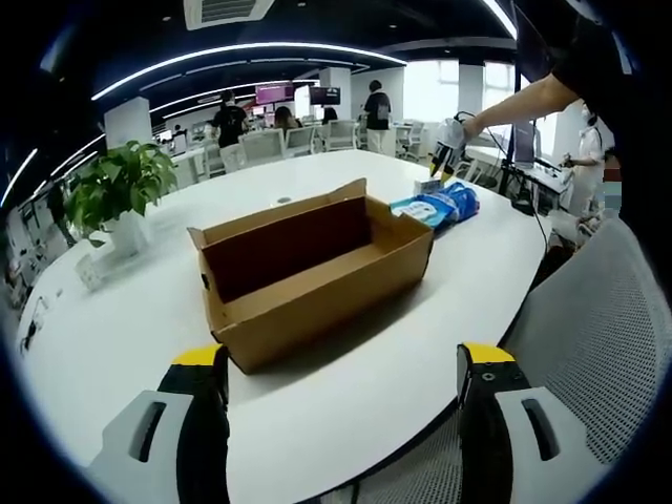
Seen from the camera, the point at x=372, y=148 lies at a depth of 355 centimetres.
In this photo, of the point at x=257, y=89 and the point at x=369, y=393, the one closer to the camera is the point at x=369, y=393.
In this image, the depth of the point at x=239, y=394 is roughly 19 centimetres.
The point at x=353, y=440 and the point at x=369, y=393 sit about 6 centimetres from each other.
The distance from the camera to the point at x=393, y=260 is 25 centimetres.
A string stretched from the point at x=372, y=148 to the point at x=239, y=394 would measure 391 centimetres.
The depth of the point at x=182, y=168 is 225 centimetres.
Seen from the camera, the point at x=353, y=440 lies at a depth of 15 centimetres.
